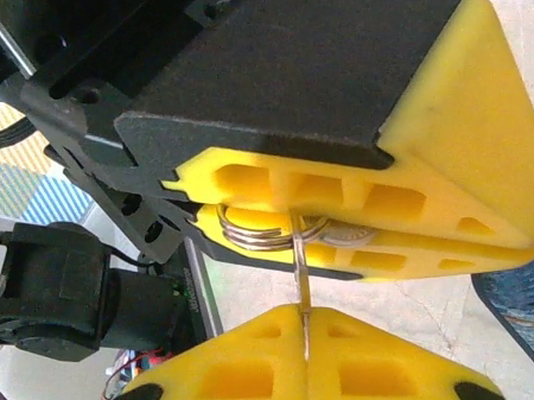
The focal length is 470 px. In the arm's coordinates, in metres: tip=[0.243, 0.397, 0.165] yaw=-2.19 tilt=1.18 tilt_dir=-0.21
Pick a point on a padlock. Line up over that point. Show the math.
Padlock: pixel (264, 227)
Where the gripper would land: (485, 368)
Error right in the picture ≈ 0.009 m, after correcting for the viewing angle (in raw pixels, the point is left of the landing spot)
Error up in the picture ≈ 0.014 m
Picture right, in the arm's axes = (cos(yaw), sin(yaw)) = (cos(-2.19), sin(-2.19)) = (-0.580, -0.814)
Picture up, in the arm's axes = (-sin(yaw), cos(yaw)) = (0.814, -0.580)
Move = error right * picture right + error up * picture up = 0.009 * (-0.580, -0.814) + 0.014 * (0.814, -0.580) = (0.006, -0.015) m
Target = tip + move = (0.243, 0.397) + (0.006, -0.015) = (0.249, 0.382) m
Distance to move = sqrt(0.006^2 + (-0.015)^2) = 0.016 m
Lined up before the move (within 0.02 m)? 0.016 < 0.02, so yes
